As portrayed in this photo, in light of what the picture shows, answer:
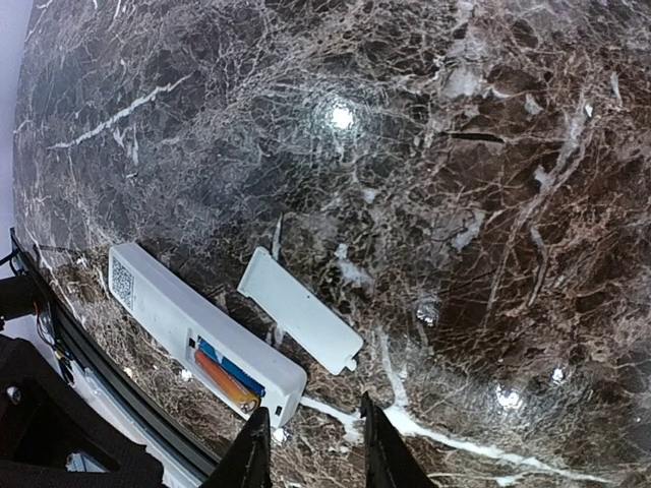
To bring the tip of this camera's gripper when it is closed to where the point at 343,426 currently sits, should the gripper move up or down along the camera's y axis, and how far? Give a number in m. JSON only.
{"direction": "down", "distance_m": 0.034}

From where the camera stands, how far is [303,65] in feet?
0.423

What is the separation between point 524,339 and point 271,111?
133mm

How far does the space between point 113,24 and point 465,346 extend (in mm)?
313

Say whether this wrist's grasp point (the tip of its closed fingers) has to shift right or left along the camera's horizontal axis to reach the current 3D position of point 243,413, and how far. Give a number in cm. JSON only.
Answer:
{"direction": "left", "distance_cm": 3.5}

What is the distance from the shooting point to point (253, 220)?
0.510ft

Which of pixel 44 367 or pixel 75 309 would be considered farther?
pixel 75 309

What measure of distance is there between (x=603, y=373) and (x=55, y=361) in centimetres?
60.1

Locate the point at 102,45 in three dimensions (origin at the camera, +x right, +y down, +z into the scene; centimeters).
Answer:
(-17.5, -16.4, 21.6)

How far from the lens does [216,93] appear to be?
0.510 ft

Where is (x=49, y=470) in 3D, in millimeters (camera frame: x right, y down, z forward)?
(-89, 75, 76)

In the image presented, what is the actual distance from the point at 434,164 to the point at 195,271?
13.6cm

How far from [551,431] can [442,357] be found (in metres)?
0.056

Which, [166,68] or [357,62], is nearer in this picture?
[357,62]

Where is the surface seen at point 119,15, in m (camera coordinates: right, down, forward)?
(-0.151, -0.176, 0.199)

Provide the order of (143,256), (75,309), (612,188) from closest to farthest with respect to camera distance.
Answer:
(612,188), (143,256), (75,309)

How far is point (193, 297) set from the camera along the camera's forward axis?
0.175 meters

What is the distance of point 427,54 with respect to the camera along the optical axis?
4.08 inches

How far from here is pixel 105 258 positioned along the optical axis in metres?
0.248

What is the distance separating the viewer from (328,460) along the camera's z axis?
15.8 centimetres

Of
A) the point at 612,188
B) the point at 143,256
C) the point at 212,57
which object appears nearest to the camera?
the point at 612,188

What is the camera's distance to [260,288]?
0.158m

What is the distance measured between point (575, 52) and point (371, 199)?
0.090 metres

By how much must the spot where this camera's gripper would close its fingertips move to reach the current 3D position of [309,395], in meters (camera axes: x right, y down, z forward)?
(-0.003, 0.020, 0.062)

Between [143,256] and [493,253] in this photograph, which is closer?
[493,253]

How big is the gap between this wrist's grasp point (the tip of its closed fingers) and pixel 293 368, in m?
0.055

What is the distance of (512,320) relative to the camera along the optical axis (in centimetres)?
10.4
